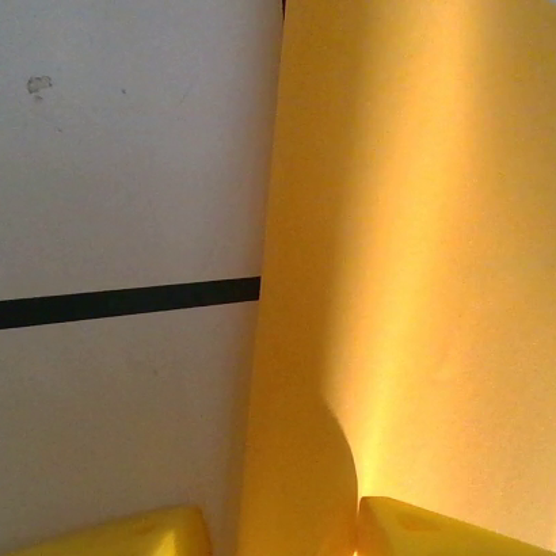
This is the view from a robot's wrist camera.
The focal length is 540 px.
is the paper at pixel [444, 269] on the gripper's right side
Write 1 for yes and 0 for no.
Answer: 1
In the eye-in-hand camera, how far vertically is the paper at pixel [444, 269] from the gripper's approach line in millimetres?
Answer: 37 up
Along the approach vector, what's the offset from the TCP to the paper at pixel [444, 269] in millimetres?
Answer: 27
